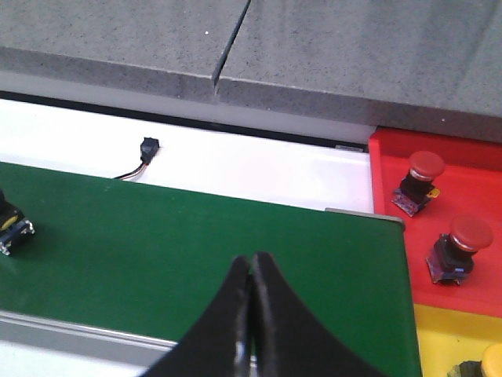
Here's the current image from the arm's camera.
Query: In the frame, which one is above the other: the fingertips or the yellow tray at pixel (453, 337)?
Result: the fingertips
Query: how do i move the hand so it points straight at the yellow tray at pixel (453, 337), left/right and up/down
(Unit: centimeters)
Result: 19.2 centimeters to the right / 20.2 centimeters down
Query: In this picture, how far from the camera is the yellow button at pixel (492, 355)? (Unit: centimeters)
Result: approximately 29.0 centimeters
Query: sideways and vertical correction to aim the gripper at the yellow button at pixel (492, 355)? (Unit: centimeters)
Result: 17.8 centimeters to the right / 15.4 centimeters down
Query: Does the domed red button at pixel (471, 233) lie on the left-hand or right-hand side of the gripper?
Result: right
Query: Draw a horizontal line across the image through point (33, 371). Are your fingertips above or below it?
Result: above
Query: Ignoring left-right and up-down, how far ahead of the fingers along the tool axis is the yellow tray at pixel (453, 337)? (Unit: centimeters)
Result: approximately 20.1 centimeters
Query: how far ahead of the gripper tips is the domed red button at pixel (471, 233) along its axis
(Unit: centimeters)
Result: approximately 22.7 centimeters
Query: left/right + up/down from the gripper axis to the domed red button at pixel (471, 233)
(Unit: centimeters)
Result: 20.4 centimeters to the right / 10.4 centimeters down
